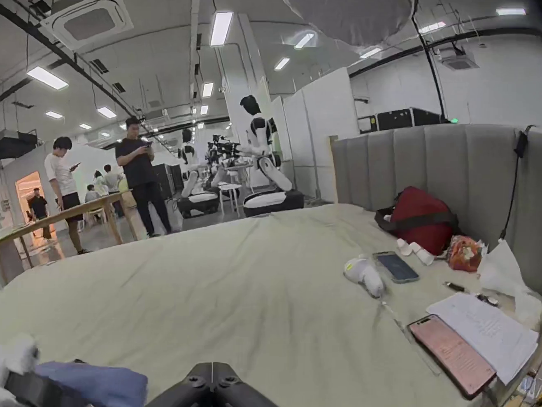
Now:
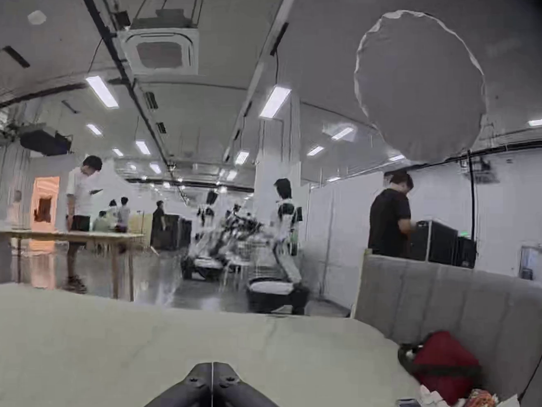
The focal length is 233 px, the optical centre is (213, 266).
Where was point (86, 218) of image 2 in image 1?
[74, 194]
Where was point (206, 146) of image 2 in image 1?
[170, 90]
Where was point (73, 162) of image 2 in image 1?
[45, 152]
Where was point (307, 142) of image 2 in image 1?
[270, 57]
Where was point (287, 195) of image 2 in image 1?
[256, 110]
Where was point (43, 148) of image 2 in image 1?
[12, 152]
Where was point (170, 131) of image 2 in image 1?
[129, 88]
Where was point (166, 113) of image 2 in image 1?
[118, 73]
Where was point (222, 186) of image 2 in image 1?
[198, 123]
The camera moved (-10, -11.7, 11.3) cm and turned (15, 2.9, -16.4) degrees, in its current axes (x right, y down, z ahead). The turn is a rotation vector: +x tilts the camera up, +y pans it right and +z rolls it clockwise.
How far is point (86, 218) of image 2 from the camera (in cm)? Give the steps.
In image 1: (74, 194)
Lens distortion: too large to triangulate
Depth ≈ 256.3 cm
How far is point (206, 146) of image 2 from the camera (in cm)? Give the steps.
In image 1: (170, 90)
Lens distortion: too large to triangulate
Depth ≈ 765.1 cm
